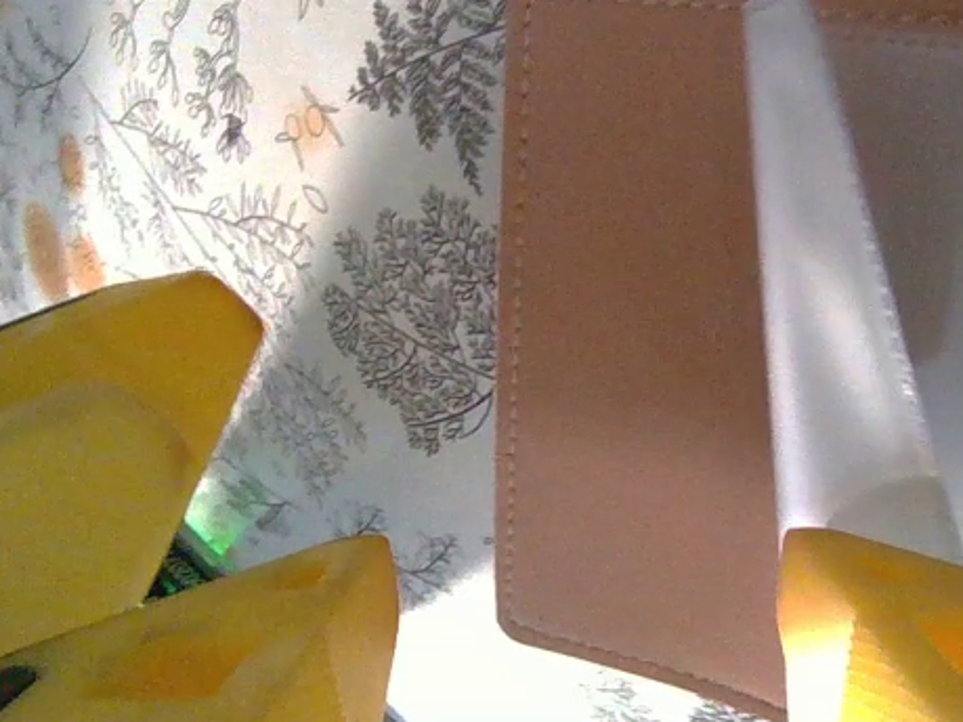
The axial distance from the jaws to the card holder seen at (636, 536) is 2.1 centimetres.
